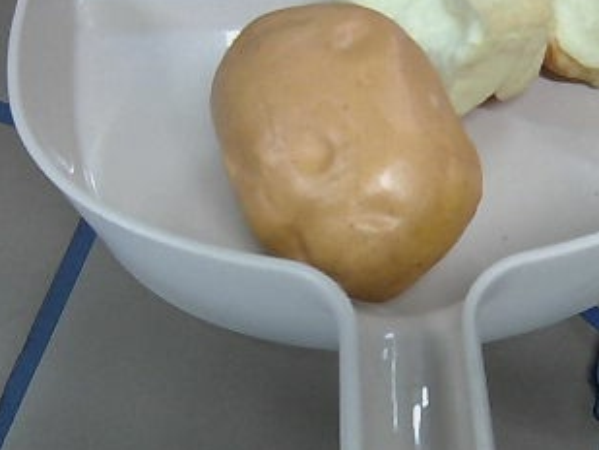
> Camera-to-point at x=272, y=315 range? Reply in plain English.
It's about 19.4 cm away.
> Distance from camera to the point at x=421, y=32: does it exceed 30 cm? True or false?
False.
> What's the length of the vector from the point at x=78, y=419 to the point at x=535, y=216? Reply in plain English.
Best guess: 22.7 cm.
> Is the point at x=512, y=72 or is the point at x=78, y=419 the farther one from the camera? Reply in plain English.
The point at x=78, y=419 is deeper.
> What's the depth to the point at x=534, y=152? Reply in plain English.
About 23.5 cm.
